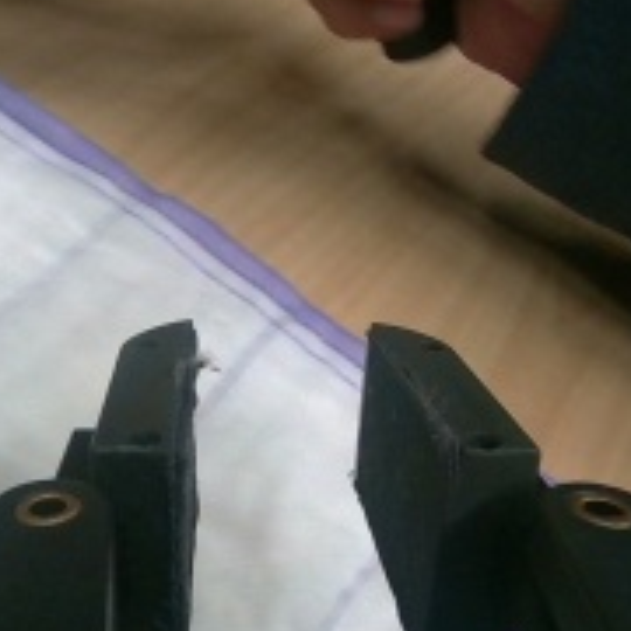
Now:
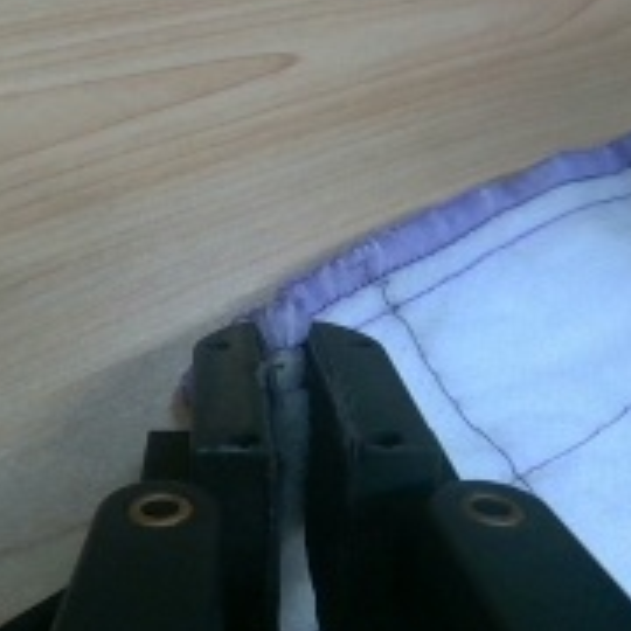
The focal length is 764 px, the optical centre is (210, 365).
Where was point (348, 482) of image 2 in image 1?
on the gripper
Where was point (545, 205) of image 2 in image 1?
out of view
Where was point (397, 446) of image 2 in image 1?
on the gripper
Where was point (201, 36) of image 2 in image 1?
out of view
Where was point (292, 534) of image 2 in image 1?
on the gripper
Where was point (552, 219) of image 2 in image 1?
out of view
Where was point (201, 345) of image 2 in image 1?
on the gripper
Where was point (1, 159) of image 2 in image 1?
out of view
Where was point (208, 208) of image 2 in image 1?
out of view
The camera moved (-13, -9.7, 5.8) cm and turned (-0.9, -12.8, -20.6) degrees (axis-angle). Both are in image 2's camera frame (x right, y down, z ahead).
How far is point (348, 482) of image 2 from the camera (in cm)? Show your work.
Match in image 1: it moves with the camera, so can't triangulate
Estimated depth ~ 7.5 cm
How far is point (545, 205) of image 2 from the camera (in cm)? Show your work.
Match in image 1: out of view, so can't triangulate
Estimated depth ~ 13.6 cm
